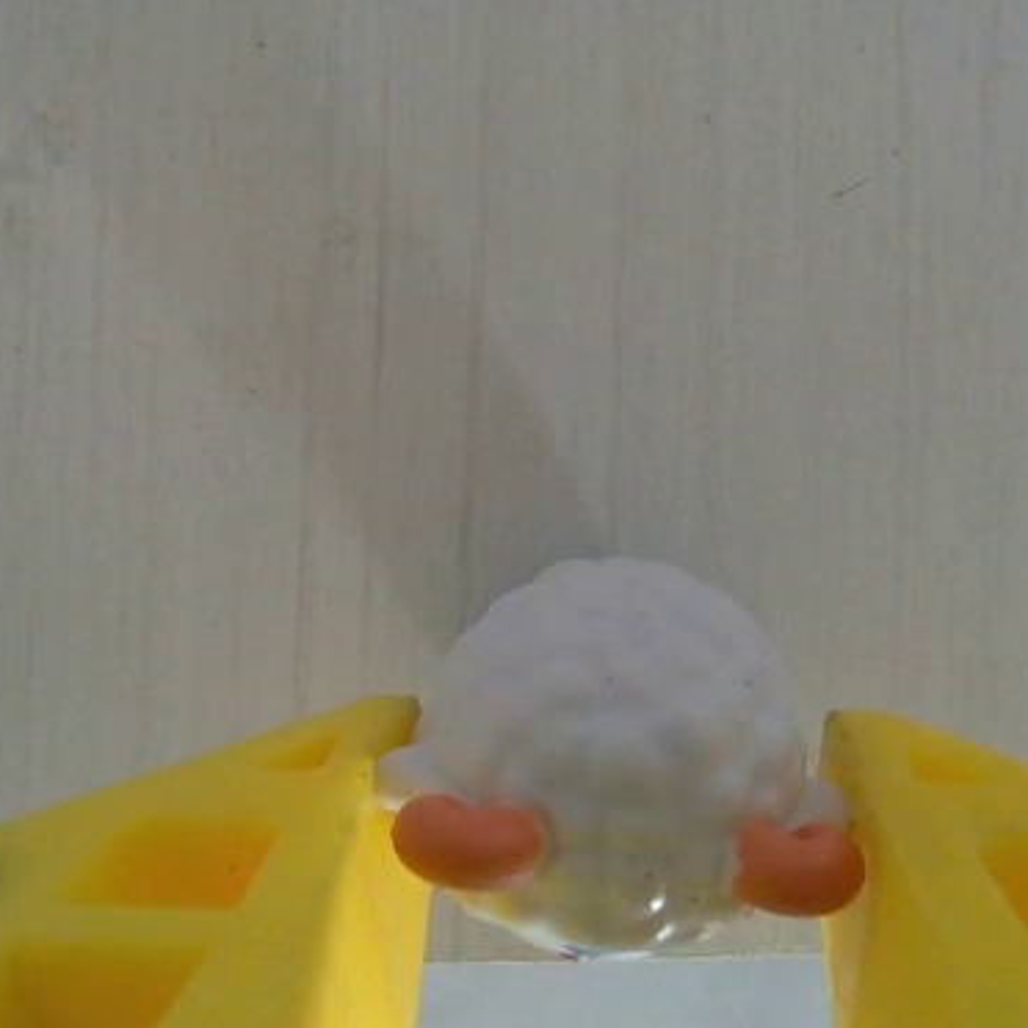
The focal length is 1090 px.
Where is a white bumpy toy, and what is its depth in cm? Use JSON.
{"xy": [614, 672], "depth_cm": 8.0}
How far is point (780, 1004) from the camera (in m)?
0.181
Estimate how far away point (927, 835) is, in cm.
6.9
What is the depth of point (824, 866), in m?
0.075
